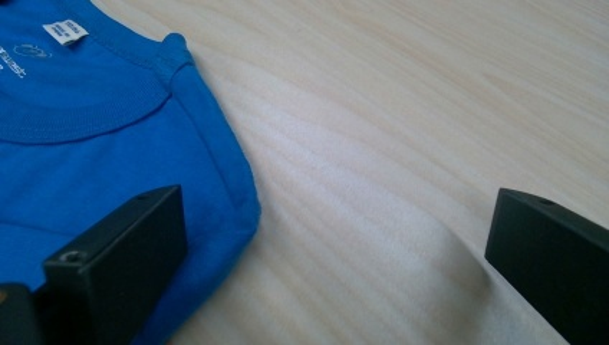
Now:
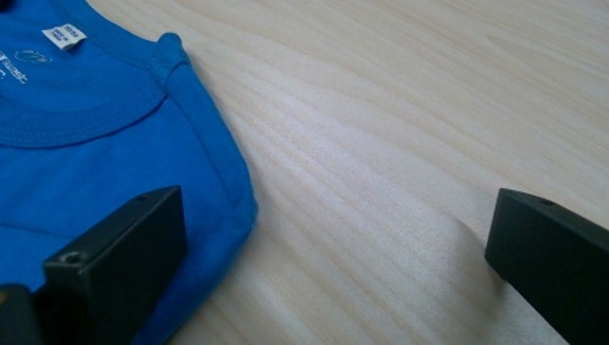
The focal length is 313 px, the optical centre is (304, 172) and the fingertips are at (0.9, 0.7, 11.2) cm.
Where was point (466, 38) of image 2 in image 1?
[462, 75]
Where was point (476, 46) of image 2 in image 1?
[472, 84]
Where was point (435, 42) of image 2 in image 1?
[431, 77]
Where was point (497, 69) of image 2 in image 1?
[493, 110]
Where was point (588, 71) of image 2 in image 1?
[582, 115]
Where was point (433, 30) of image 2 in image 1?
[429, 65]
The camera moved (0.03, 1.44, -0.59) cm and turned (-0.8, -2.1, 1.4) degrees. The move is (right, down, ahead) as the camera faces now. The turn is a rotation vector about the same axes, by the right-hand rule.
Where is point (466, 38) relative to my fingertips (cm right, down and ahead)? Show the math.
In image 1: (462, 75)
Lens distortion: small
Without the rotation = (462, 75) rotated by (0.8, 2.1, -1.4) degrees = (475, 64)
Shift in y = 64 - 38 = 26 px
Pixels from centre = 64 - 172 = -108 px
Depth = (focal length * move down - pixels from centre * move ahead) / shift = (313 * 1.44 - (-108) * (-0.59)) / 26 = (450.72 - 63.72) / 26 = 387 / 26 = 14.9 cm
Right of the camera = (x - centre x) * depth / focal length = (466 - 304) * 14.9 / 313 = 7.7 cm
Down from the camera = (y - centre y) * depth / focal length = (38 - 172) * 14.9 / 313 = -6.4 cm
Offset = (right, down, depth) - fingertips = (7.7, -6.4, 14.9) - (0.9, 0.7, 11.2) = (6.8, -7.1, 3.7) cm
Would the fingertips close on that exact spot? no
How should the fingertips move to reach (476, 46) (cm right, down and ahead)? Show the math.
In image 1: (472, 84)
Lens distortion: small
Without the rotation = (472, 84) rotated by (0.8, 2.1, -1.4) degrees = (485, 73)
Shift in y = 73 - 46 = 27 px
Pixels from centre = 73 - 172 = -99 px
Depth = (focal length * move down - pixels from centre * move ahead) / shift = (313 * 1.44 - (-99) * (-0.59)) / 27 = (450.72 - 58.41) / 27 = 392.31 / 27 = 14.5 cm
Right of the camera = (x - centre x) * depth / focal length = (476 - 304) * 14.5 / 313 = 8.0 cm
Down from the camera = (y - centre y) * depth / focal length = (46 - 172) * 14.5 / 313 = -5.8 cm
Offset = (right, down, depth) - fingertips = (8.0, -5.8, 14.5) - (0.9, 0.7, 11.2) = (7.1, -6.5, 3.3) cm
Would the fingertips close on that exact spot? no
